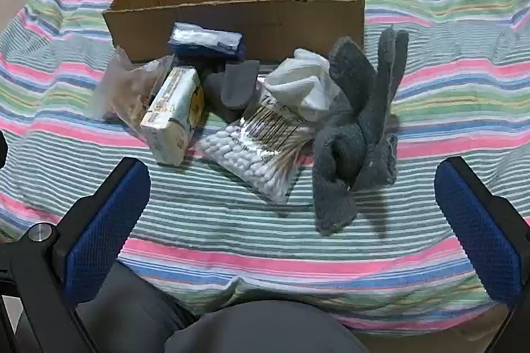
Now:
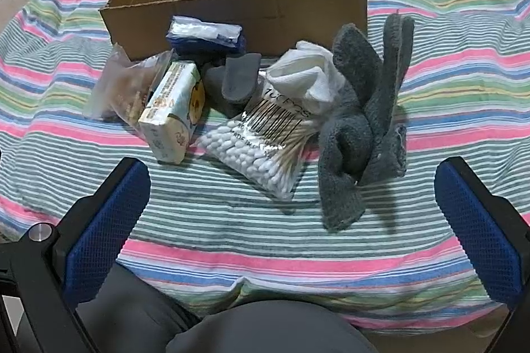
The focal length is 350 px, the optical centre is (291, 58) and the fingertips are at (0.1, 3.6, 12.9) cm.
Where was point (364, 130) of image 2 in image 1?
[357, 138]
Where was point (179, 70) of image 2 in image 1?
[180, 75]
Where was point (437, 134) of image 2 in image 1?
[429, 142]
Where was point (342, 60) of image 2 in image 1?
[337, 72]
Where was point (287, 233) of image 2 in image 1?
[281, 235]
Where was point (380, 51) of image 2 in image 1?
[375, 63]
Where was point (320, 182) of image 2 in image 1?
[314, 187]
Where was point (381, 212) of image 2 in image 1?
[372, 217]
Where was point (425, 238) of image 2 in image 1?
[415, 243]
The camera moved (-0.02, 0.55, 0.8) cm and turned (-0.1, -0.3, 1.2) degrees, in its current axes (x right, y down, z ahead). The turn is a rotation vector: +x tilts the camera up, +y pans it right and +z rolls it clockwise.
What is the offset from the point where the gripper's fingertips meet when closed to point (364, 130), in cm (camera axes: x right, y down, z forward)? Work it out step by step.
Same point in image 1: (357, 138)
Lens distortion: small
With the camera's turn undone = (357, 138) rotated by (0.1, 0.3, -1.2) degrees = (361, 136)
Disparity in y = 136 - 130 = 6 px, too small to triangulate
Estimated depth ~ 20.3 cm
Right of the camera = (x - centre x) * depth / focal length = (364 - 291) * 20.3 / 350 = 4.2 cm
Down from the camera = (y - centre y) * depth / focal length = (130 - 58) * 20.3 / 350 = 4.2 cm
From the fingertips = (right, down, depth) - fingertips = (4.2, 4.2, 20.3) - (0.1, 3.6, 12.9) = (4.1, 0.6, 7.4) cm
Between the fingers? no
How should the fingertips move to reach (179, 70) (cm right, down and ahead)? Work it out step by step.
Same point in image 1: (180, 75)
Lens distortion: small
With the camera's turn undone = (180, 75) rotated by (0.1, 0.3, -1.2) degrees = (182, 77)
Disparity in y = 77 - 70 = 7 px, too small to triangulate
Estimated depth ~ 25.0 cm
Right of the camera ~ -8.3 cm
Down from the camera ~ 0.9 cm
From the fingertips = (right, down, depth) - fingertips = (-8.3, 0.9, 25.0) - (0.1, 3.6, 12.9) = (-8.4, -2.7, 12.1) cm
Between the fingers? no
